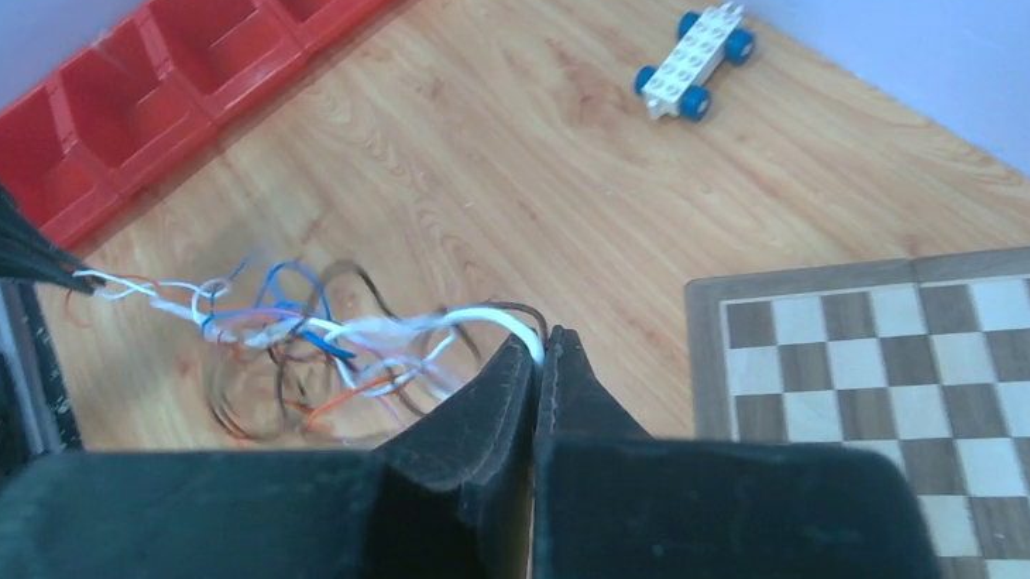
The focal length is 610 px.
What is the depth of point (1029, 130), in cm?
38.2
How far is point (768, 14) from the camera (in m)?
0.507
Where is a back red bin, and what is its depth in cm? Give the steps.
Pixel: (141, 124)
Edge pixels: (80, 144), (178, 74)
Apparent size = sqrt((178 - 80)^2 + (144 - 74)^2) = 120 px
True size: about 12.8 cm
Depth = focal length * true size / apparent size = 610 * 12.8 / 120 = 65.1 cm
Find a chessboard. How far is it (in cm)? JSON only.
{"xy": [972, 362], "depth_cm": 35.3}
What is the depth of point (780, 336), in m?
0.391
